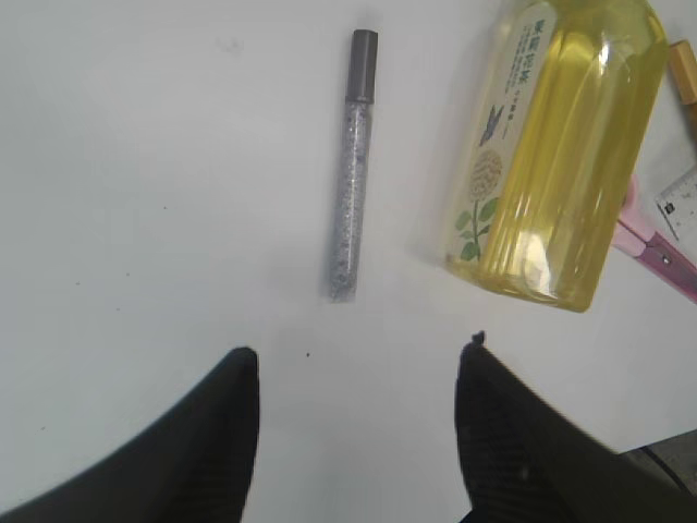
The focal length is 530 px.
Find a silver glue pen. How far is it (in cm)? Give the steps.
Pixel: (356, 124)
Endpoints: (340, 302), (365, 30)
Apparent size = √((365 - 340)² + (302 - 30)²) = 273 px
Real size ≈ 12.8 cm
Depth = focal length × real size / apparent size = 530 × 12.8 / 273 = 24.8 cm
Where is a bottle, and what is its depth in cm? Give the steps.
Pixel: (579, 68)
Endpoints: (482, 120), (634, 165)
Apparent size = √((634 - 482)² + (165 - 120)²) = 159 px
Real size ≈ 6.8 cm
Depth = focal length × real size / apparent size = 530 × 6.8 / 159 = 22.7 cm
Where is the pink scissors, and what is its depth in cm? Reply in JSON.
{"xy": [637, 239], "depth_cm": 29.4}
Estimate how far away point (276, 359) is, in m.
0.269
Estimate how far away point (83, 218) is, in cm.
24.2
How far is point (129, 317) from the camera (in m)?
0.252
